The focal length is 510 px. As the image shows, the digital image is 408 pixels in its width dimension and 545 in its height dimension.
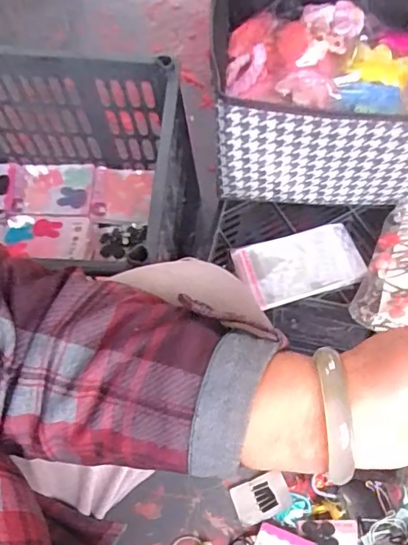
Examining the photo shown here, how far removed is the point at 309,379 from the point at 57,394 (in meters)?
0.136

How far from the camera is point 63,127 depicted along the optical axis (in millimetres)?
939

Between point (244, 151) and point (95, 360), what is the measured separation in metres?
0.444

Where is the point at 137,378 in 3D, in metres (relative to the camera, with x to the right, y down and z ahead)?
(-0.034, 0.058, 0.272)

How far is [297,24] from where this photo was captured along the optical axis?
77.7 cm

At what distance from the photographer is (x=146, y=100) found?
86.2 cm

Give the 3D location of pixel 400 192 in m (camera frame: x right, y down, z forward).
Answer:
(0.270, -0.103, 0.703)

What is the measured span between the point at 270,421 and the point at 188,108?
3.237ft

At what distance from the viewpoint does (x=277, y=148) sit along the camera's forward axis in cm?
64.7

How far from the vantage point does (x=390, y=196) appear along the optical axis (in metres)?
0.711

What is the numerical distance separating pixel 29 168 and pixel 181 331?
2.676 feet

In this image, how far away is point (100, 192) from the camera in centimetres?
95.6

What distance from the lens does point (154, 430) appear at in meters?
0.269

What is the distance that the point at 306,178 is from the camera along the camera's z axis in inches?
27.08

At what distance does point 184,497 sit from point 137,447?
519 millimetres

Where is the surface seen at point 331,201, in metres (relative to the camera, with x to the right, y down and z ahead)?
(0.183, -0.093, 0.737)

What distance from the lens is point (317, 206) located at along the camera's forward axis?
756 mm

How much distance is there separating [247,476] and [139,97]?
59.3 centimetres
